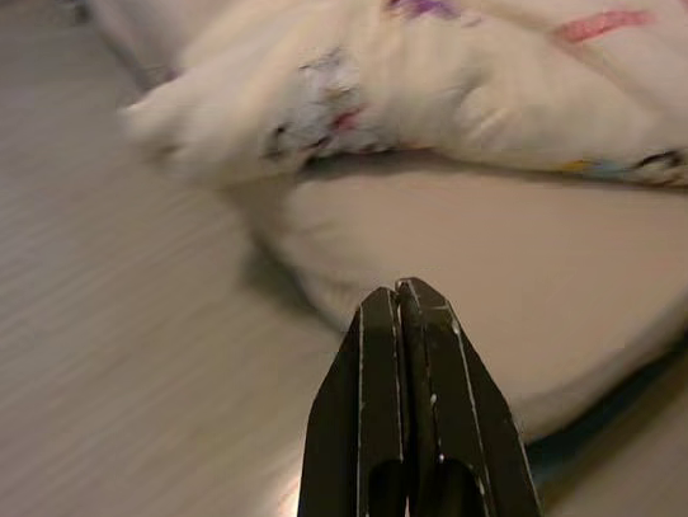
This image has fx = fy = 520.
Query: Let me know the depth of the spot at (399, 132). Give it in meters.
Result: Around 0.530 meters
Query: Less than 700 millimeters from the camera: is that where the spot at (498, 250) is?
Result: Yes
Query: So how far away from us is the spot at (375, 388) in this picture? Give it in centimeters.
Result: Around 7.6 centimeters
